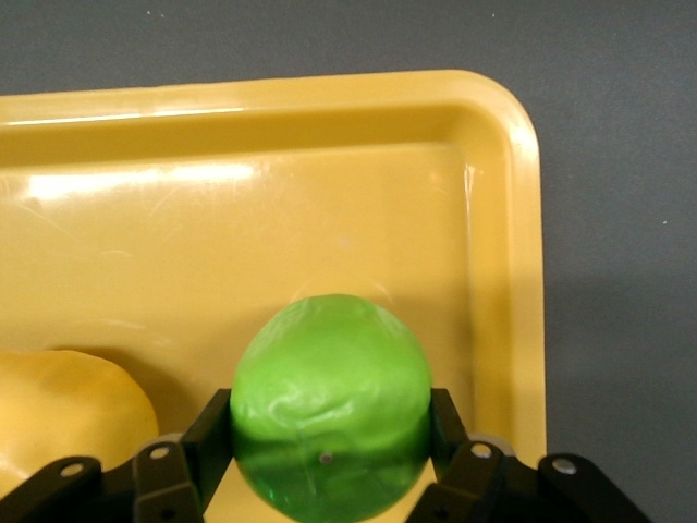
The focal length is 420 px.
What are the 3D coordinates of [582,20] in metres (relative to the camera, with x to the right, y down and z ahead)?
(0.110, -0.116, 0.198)

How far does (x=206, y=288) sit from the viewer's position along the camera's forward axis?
0.664ft

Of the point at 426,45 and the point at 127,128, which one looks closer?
the point at 127,128

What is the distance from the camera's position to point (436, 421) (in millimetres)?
133

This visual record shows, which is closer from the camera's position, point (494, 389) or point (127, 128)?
point (127, 128)

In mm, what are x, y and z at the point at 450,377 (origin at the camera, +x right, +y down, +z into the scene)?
(49, 57, 208)

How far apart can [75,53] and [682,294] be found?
316 mm

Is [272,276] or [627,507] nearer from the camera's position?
[627,507]

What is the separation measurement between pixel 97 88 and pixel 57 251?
0.259ft

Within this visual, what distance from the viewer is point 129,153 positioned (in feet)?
0.624

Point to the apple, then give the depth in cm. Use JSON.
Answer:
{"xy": [329, 418], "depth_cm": 12.1}

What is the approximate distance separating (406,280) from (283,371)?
0.308 ft

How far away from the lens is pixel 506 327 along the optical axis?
0.606ft

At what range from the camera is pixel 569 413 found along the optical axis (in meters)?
0.213

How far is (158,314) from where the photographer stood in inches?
7.97

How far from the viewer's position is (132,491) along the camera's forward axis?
0.103 m

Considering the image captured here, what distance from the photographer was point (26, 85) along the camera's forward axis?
0.195 metres

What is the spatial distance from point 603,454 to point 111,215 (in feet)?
0.896
